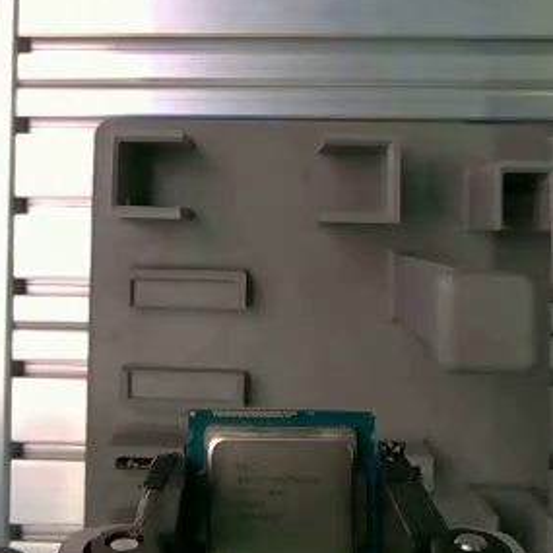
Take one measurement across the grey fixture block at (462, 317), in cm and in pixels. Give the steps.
Real size ≈ 2.9 cm
Edge pixels: (462, 272), (462, 371)
Apparent size = 371 - 272 = 99 px
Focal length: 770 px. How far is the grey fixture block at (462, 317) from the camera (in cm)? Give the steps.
Depth = focal length * real size / apparent size = 770 * 2.9 / 99 = 22.6 cm
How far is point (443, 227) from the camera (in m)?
0.363
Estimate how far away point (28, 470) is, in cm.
37.3
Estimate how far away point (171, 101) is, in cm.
37.9
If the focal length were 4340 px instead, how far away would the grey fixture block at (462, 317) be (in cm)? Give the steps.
Depth = focal length * real size / apparent size = 4340 * 2.9 / 99 = 127.1 cm
